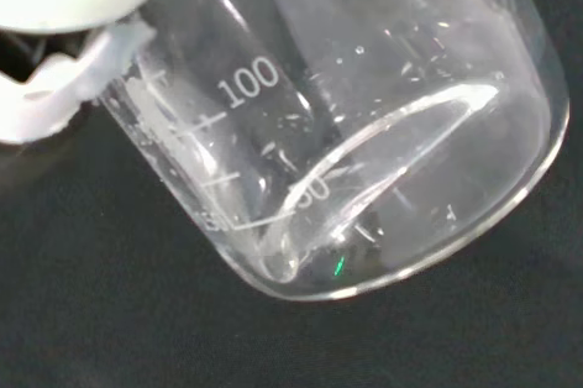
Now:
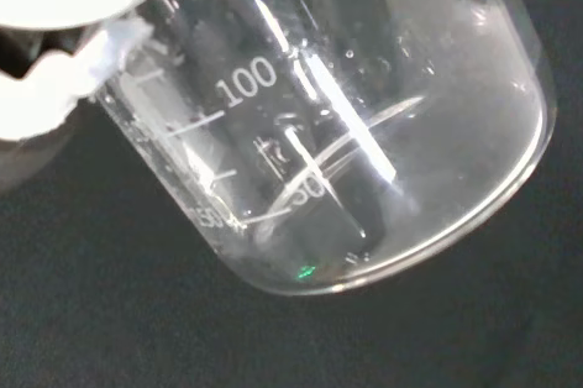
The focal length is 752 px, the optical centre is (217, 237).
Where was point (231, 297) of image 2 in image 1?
[332, 382]
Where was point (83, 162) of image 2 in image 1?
[152, 238]
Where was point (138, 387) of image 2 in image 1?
out of view
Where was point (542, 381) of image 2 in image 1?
out of view
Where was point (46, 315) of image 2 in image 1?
out of view
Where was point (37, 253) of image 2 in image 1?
[108, 338]
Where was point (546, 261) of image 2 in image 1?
out of view
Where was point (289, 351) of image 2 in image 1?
out of view
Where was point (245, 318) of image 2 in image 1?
out of view
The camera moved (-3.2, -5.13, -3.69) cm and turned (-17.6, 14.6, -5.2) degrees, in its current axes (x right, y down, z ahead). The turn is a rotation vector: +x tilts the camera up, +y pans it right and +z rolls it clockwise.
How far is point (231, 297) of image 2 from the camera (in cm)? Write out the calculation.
Match in image 1: (332, 382)
Lens distortion: small
Without the rotation = (332, 382) rotated by (17.6, -14.6, 5.2) degrees = (135, 149)
Disparity in y = 149 − 297 = -148 px
Pixels from centre = 149 − 237 = -88 px
Depth = (focal length × move down − pixels from centre × move ahead) / disparity = (752 × (-5.13) − (-88) × (-3.69)) / (-148) = (-3857.76 − 324.72) / (-148) = -4182.48 / (-148) = 28.3 cm
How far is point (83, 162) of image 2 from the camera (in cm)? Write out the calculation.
Match in image 1: (152, 238)
Lens distortion: small
Without the rotation = (152, 238) rotated by (17.6, -14.6, 5.2) degrees = (-49, -25)
Disparity in y = -25 − 162 = -187 px
Pixels from centre = -25 − 237 = -262 px
Depth = (focal length × move down − pixels from centre × move ahead) / disparity = (752 × (-5.13) − (-262) × (-3.69)) / (-187) = (-3857.76 − 966.78) / (-187) = -4824.54 / (-187) = 25.8 cm
